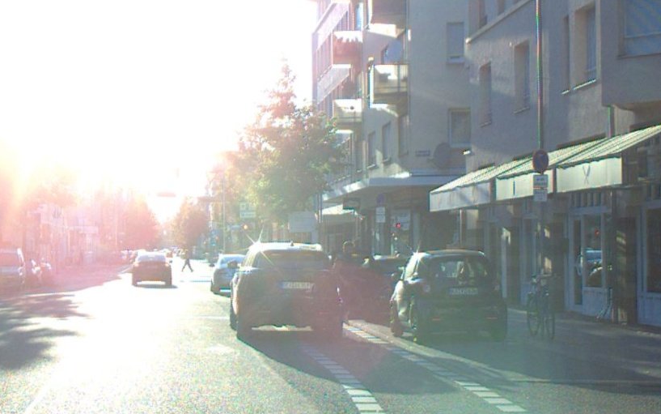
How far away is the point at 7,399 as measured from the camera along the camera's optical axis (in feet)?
44.5

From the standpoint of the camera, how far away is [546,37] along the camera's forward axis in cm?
3158

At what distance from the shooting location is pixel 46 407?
12.9 m

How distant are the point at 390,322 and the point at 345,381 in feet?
41.8

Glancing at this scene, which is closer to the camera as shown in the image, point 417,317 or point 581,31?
point 417,317

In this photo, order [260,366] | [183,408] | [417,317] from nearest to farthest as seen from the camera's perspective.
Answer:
[183,408] → [260,366] → [417,317]

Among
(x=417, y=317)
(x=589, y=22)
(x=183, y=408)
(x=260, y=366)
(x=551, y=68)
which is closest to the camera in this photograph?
(x=183, y=408)

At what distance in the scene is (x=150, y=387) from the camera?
15041 millimetres

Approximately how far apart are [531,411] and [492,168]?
76.8ft

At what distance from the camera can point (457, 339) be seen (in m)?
23.3

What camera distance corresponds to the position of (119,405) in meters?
13.1

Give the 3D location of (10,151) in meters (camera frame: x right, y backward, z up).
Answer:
(-12.04, -48.71, 1.97)

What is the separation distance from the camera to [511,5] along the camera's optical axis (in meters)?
34.8

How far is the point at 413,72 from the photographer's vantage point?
49352mm

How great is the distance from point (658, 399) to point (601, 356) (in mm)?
5509

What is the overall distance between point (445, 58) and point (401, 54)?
1.66 metres

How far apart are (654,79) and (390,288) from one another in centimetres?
800

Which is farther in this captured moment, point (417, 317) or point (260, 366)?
point (417, 317)

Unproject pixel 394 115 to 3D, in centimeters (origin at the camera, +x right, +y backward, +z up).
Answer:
(259, -5318, 352)

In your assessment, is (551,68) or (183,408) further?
(551,68)

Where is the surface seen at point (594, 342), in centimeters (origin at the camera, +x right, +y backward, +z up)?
(442, -2207, -217)

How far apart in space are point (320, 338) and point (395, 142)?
97.2ft

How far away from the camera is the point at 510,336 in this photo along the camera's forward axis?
23.7 metres
